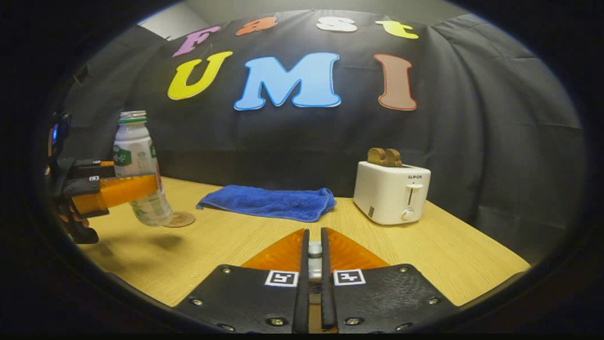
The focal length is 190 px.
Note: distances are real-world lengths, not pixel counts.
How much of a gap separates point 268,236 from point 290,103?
469 mm

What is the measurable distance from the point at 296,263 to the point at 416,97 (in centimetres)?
66.9

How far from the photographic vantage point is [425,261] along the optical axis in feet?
0.66

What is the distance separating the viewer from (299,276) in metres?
0.07

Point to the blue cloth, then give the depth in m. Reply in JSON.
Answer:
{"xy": [271, 202], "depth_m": 0.439}

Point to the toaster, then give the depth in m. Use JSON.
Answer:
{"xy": [391, 191], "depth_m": 0.334}

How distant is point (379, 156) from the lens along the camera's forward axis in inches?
16.40

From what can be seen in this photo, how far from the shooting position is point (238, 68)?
0.58 meters

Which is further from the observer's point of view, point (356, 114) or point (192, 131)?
point (192, 131)

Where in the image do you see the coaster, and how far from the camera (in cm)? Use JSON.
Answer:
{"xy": [180, 219], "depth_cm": 31.9}

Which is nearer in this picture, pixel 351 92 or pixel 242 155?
pixel 351 92

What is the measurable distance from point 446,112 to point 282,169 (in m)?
0.64

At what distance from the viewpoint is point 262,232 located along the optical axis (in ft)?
1.08

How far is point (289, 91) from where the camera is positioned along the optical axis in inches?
22.06

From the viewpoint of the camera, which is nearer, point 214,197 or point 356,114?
point 214,197

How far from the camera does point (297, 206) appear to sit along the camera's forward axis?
0.43m

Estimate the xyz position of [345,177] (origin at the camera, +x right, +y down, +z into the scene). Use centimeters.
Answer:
(14.3, 3.0, 57.8)

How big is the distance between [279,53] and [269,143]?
0.41m

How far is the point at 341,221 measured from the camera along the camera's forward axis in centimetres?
39.6

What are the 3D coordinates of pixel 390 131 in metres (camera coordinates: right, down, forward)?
(0.294, -0.143, 0.530)
